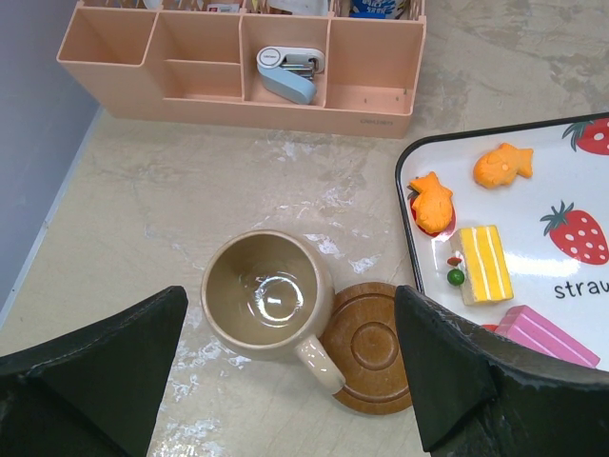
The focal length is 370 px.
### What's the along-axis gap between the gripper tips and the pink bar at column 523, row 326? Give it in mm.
59 millimeters

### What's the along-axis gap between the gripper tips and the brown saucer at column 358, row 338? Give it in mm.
67 millimeters

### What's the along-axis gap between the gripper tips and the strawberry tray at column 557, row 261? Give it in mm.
122 millimeters

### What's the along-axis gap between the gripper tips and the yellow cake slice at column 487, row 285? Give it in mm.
90 millimeters

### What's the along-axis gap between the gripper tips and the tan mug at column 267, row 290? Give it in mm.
106 millimeters

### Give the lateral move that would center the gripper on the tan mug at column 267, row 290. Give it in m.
0.029 meters to the left

